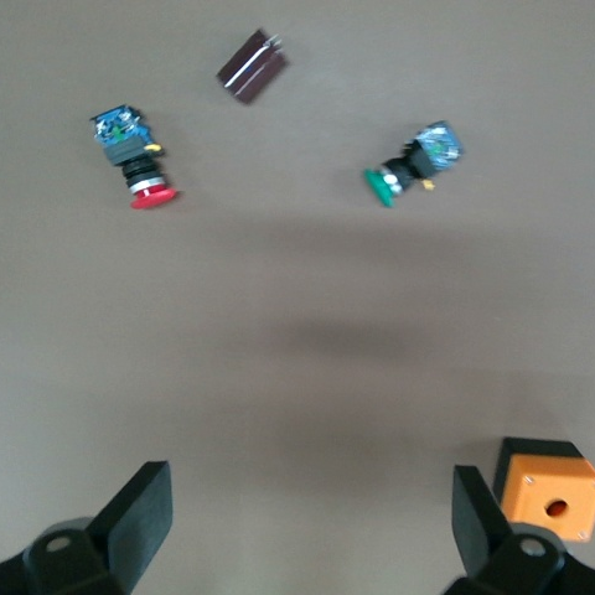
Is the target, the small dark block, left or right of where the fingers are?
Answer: left
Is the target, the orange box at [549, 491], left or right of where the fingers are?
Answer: right
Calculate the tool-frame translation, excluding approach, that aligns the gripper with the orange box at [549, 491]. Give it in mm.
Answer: 203 right, then 152 down
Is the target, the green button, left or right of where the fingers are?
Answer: right
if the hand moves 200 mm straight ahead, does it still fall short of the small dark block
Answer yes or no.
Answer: yes
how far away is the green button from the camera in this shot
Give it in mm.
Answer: 395
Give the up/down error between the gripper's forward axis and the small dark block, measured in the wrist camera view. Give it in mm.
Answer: 218 up
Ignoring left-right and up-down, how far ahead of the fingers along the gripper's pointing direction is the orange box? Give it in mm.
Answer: 265
